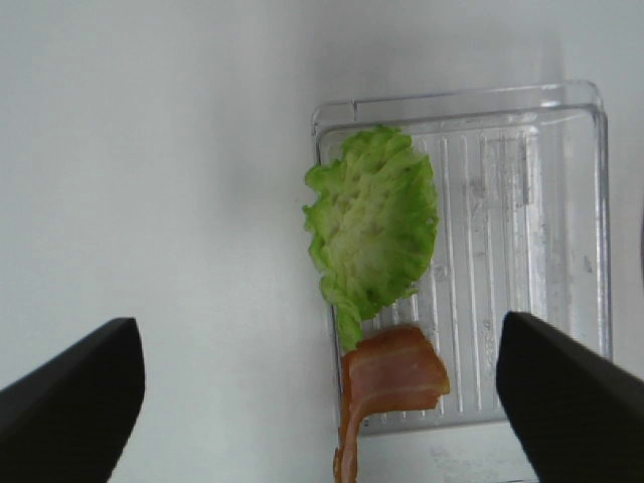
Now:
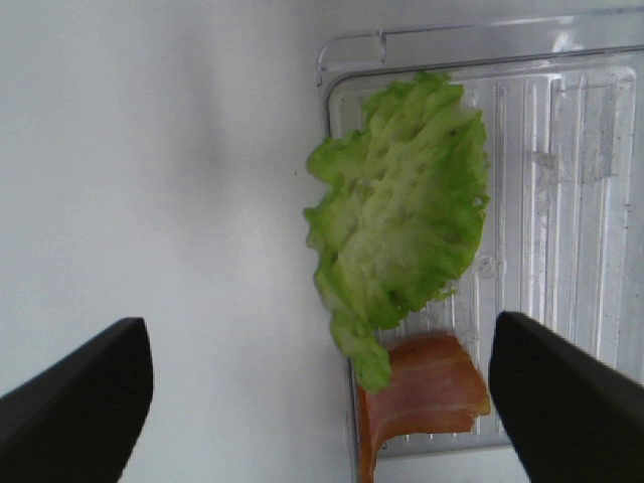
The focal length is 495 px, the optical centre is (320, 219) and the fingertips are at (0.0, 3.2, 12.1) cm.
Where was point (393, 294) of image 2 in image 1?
[370, 293]
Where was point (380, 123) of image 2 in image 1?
[353, 158]
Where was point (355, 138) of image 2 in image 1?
[336, 164]
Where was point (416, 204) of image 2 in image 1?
[384, 221]
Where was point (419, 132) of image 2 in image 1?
[382, 167]
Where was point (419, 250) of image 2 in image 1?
[388, 256]
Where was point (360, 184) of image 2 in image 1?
[341, 200]
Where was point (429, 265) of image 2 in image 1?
[396, 268]
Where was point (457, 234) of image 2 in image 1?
[416, 246]
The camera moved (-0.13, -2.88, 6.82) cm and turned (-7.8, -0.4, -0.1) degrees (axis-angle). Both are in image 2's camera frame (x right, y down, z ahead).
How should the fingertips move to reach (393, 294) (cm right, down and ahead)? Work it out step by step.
Match in image 1: (370, 293)
Lens distortion: small
Without the rotation = (370, 293) rotated by (7.8, 0.4, 0.1) degrees = (373, 225)
Shift in y = 225 - 294 = -69 px
Pixels from centre = 225 - 219 = 6 px
Depth = (focal length * move down - pixels from centre * move ahead) / shift = (495 * (-2.88) - 6 * 6.82) / (-69) = (-1425.6 - 40.92) / (-69) = -1466.52 / (-69) = 21.3 cm
Right of the camera = (x - centre x) * depth / focal length = (393 - 320) * 21.3 / 495 = 3.1 cm
Down from the camera = (y - centre y) * depth / focal length = (294 - 219) * 21.3 / 495 = 3.2 cm
Offset = (right, down, depth) - fingertips = (3.1, 3.2, 21.3) - (0.0, 3.2, 12.1) = (3.1, 0.0, 9.2) cm
Is that point where the fingertips would close? no
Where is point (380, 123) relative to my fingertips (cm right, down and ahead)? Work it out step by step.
Match in image 1: (353, 158)
Lens distortion: small
Without the rotation = (353, 158) rotated by (7.8, 0.4, 0.1) degrees = (358, 88)
Shift in y = 88 - 123 = -35 px
Pixels from centre = 88 - 219 = -131 px
Depth = (focal length * move down - pixels from centre * move ahead) / shift = (495 * (-2.88) - (-131) * 6.82) / (-35) = (-1425.6 - (-893.42)) / (-35) = -532.18 / (-35) = 15.2 cm
Right of the camera = (x - centre x) * depth / focal length = (380 - 320) * 15.2 / 495 = 1.8 cm
Down from the camera = (y - centre y) * depth / focal length = (123 - 219) * 15.2 / 495 = -2.9 cm
Offset = (right, down, depth) - fingertips = (1.8, -2.9, 15.2) - (0.0, 3.2, 12.1) = (1.8, -6.1, 3.1) cm
Is that point where the fingertips would close? no
